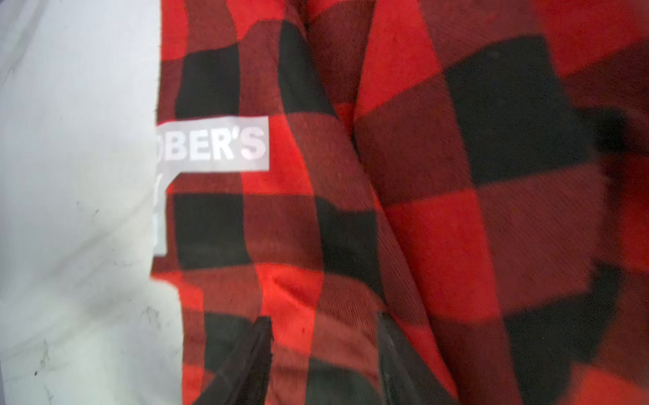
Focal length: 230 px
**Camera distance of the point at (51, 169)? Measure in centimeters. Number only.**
24.9

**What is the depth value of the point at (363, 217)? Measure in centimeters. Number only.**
9.9

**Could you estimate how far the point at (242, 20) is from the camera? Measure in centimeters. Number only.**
11.4

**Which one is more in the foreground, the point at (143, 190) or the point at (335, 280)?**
point at (335, 280)

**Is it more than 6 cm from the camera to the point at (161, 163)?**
yes

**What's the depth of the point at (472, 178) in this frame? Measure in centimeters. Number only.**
8.8

